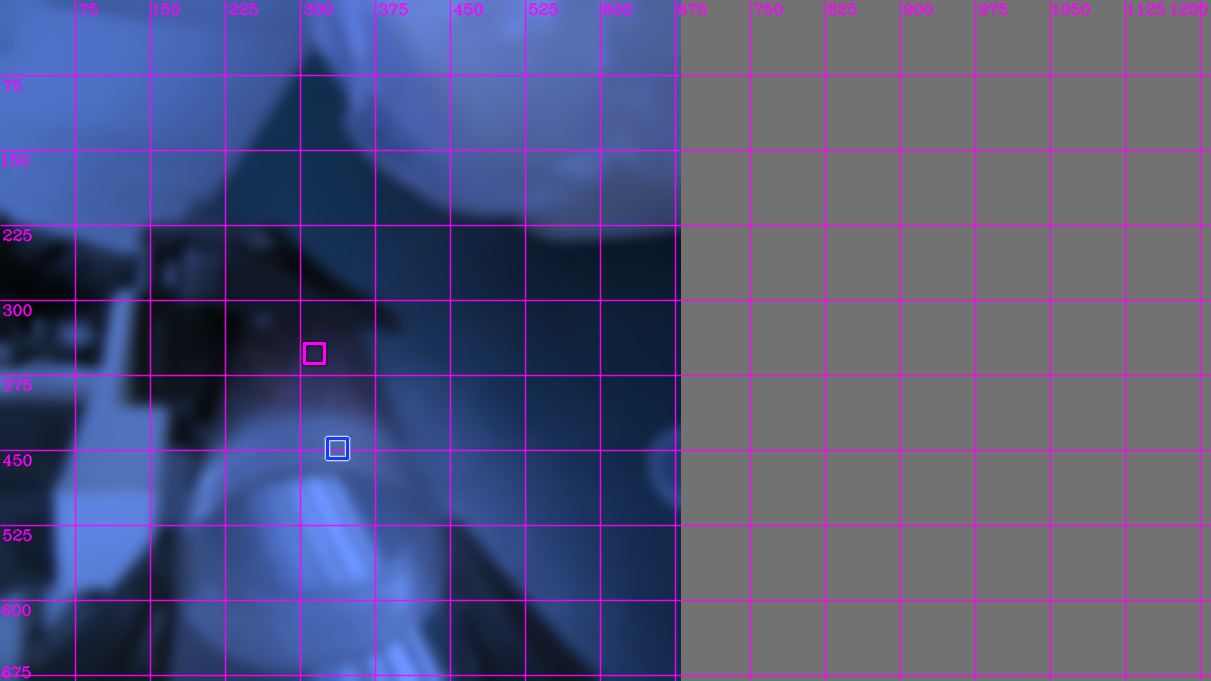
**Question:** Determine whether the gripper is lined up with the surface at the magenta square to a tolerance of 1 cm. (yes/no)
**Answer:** No

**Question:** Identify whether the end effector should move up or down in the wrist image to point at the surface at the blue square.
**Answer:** Up

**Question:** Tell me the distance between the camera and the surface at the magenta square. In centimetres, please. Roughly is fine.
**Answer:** 13 cm

